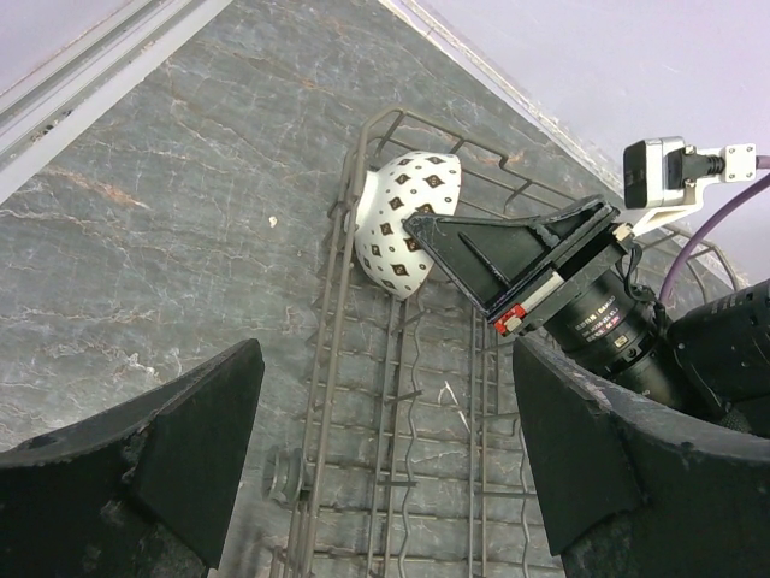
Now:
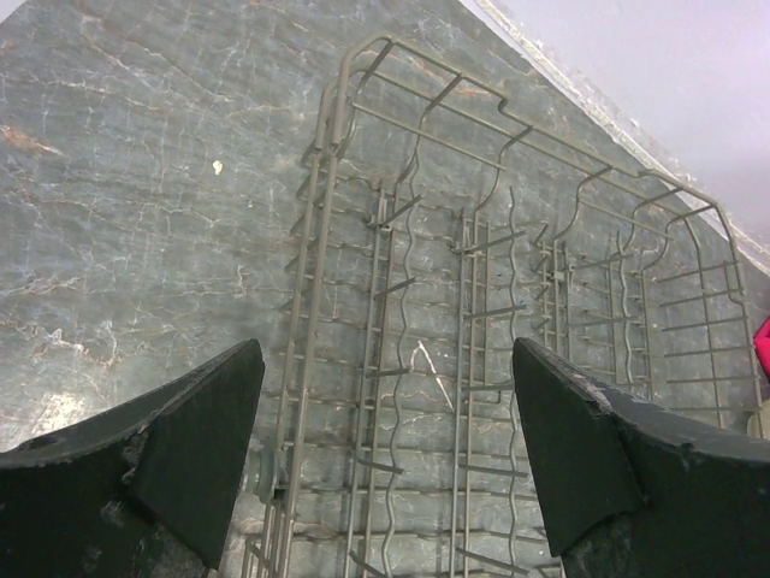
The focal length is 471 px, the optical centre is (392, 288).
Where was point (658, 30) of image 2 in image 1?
[662, 109]
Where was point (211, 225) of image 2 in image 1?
[265, 270]
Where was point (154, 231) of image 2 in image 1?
[218, 274]
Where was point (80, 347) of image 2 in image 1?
[151, 370]
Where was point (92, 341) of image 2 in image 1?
[161, 365]
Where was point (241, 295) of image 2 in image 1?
[288, 332]
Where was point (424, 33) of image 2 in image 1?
[451, 110]
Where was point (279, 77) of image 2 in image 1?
[327, 147]
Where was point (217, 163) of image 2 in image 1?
[272, 218]
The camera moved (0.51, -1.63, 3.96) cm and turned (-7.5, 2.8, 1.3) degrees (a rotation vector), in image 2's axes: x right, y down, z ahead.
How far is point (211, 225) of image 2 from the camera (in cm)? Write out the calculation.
Match in image 1: (265, 270)
Lens distortion: small
With the camera's turn undone = (265, 270) rotated by (7.5, -2.8, -1.3) degrees = (237, 210)
Disparity in x = 237 - 211 = 26 px
Pixels from centre = 237 - 392 = -155 px
Depth = (focal length * move right - pixels from centre * move ahead) / disparity = (471 * 0.51 - (-155) * 3.96) / 26 = (240.21 - (-613.8)) / 26 = 854.01 / 26 = 32.8 cm
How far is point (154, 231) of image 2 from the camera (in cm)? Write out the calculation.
Match in image 1: (218, 274)
Lens distortion: small
With the camera's turn undone = (218, 274) rotated by (7.5, -2.8, -1.3) degrees = (188, 215)
Disparity in x = 188 - 154 = 34 px
Pixels from centre = 188 - 392 = -204 px
Depth = (focal length * move right - pixels from centre * move ahead) / disparity = (471 * 0.51 - (-204) * 3.96) / 34 = (240.21 - (-807.84)) / 34 = 1048.05 / 34 = 30.8 cm
